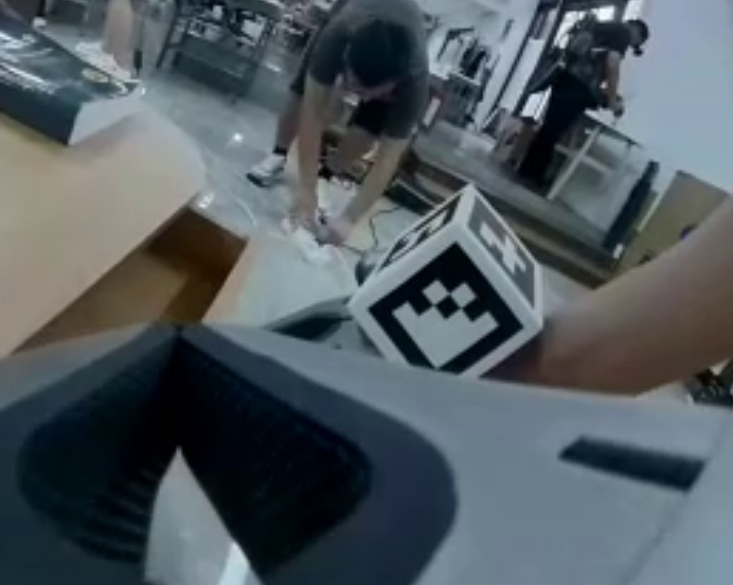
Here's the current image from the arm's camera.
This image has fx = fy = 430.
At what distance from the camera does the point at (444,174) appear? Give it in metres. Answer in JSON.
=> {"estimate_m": 2.66}
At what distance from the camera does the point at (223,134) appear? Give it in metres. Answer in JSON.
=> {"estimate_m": 1.98}
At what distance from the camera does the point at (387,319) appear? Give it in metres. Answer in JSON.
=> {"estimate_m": 0.21}
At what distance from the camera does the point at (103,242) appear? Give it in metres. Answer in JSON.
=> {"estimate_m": 0.26}
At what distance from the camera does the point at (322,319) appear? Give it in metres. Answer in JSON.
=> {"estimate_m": 0.29}
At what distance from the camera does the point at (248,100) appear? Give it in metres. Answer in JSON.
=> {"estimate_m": 2.91}
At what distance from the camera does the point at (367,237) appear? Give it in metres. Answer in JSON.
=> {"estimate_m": 1.90}
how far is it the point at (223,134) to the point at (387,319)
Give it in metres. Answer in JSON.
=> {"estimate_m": 2.05}
